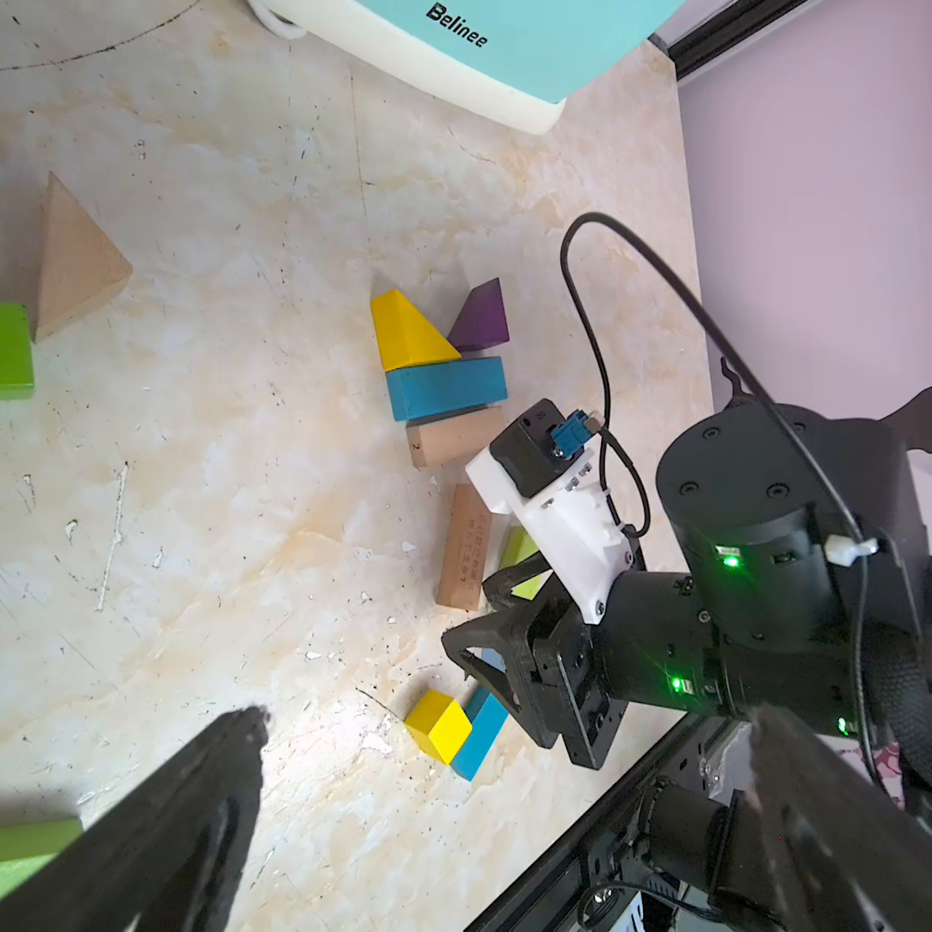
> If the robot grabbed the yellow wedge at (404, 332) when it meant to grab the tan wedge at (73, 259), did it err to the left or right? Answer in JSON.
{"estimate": "right"}
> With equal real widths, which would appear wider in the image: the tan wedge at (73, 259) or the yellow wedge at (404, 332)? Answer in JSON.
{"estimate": "the tan wedge"}
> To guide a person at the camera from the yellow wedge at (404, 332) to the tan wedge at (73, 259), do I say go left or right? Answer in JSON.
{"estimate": "left"}
